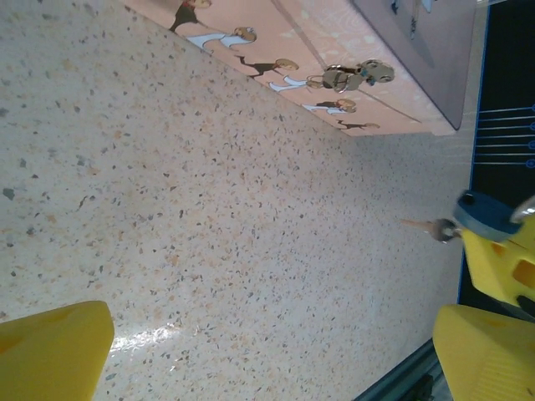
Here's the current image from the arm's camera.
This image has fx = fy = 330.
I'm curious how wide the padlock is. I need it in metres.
0.018

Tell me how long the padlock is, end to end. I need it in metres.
0.029

